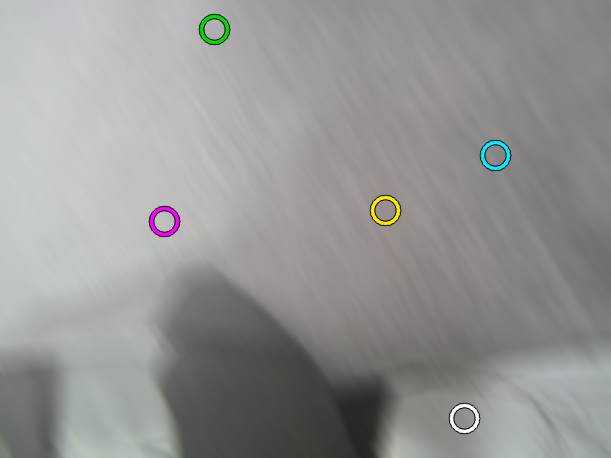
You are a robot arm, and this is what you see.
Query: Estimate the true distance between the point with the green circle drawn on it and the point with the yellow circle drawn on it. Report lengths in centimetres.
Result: 9.0
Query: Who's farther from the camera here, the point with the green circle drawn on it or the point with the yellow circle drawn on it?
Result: point with the green circle drawn on it
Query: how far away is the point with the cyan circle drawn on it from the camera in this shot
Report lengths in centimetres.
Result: 6.5
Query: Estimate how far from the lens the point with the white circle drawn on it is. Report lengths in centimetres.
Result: 8.0
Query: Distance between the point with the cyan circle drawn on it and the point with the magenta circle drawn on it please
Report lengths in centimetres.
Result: 11.3
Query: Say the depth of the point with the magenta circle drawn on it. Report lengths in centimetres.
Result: 10.3
